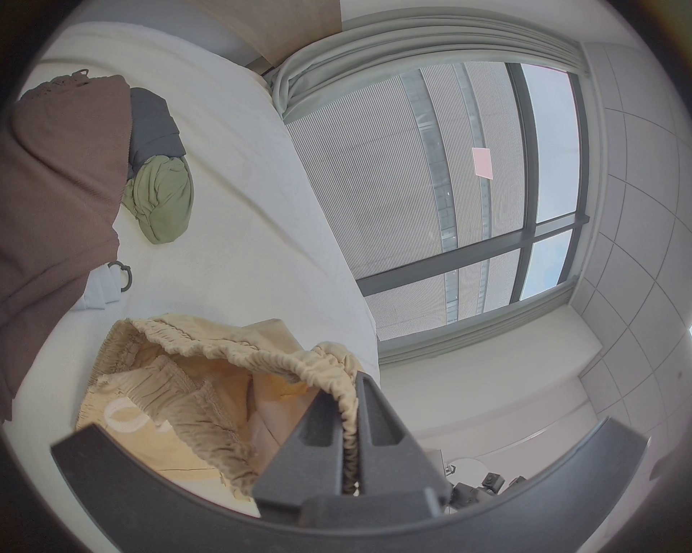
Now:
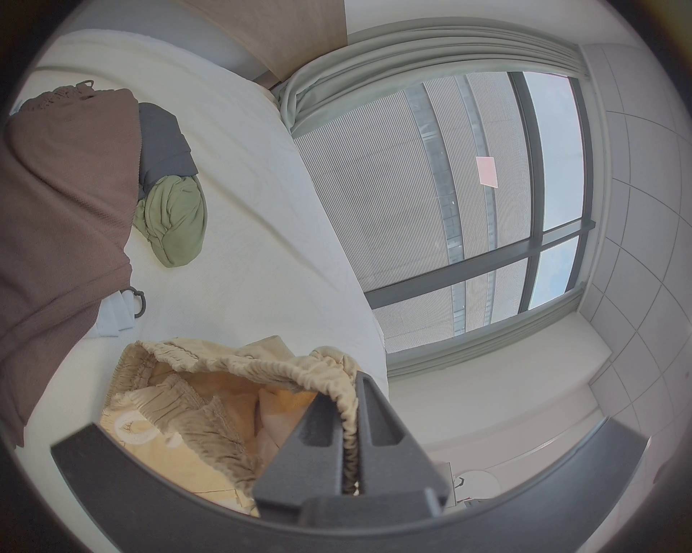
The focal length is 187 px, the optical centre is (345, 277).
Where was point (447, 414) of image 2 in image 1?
[438, 401]
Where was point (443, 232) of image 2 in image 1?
[438, 223]
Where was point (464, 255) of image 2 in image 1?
[457, 244]
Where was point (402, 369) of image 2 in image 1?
[393, 357]
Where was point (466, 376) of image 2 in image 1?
[457, 364]
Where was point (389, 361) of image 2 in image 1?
[381, 349]
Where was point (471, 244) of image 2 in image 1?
[465, 235]
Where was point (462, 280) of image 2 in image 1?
[455, 269]
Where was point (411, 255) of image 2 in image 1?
[403, 243]
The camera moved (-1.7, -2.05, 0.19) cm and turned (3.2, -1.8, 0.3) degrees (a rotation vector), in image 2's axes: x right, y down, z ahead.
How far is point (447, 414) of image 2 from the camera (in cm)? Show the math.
Match in image 1: (438, 401)
Lens distortion: too large to triangulate
Depth by eye ≈ 142.7 cm
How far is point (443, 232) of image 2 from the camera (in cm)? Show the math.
Match in image 1: (438, 223)
Lens distortion: too large to triangulate
Depth by eye ≈ 127.4 cm
